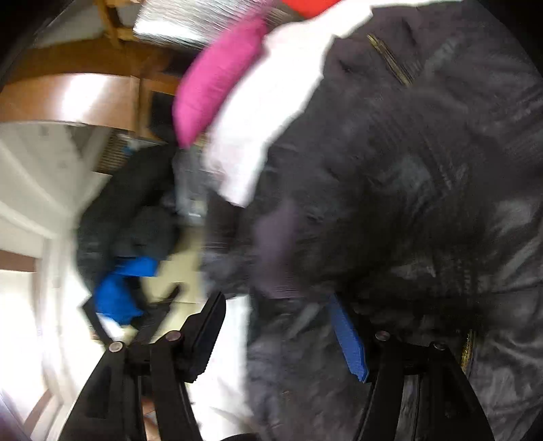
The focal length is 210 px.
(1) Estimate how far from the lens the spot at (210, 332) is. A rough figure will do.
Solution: ~86 millimeters
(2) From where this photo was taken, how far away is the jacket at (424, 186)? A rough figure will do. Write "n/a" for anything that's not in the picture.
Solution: ~95 millimeters
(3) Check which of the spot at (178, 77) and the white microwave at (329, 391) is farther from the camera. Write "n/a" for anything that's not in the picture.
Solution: n/a
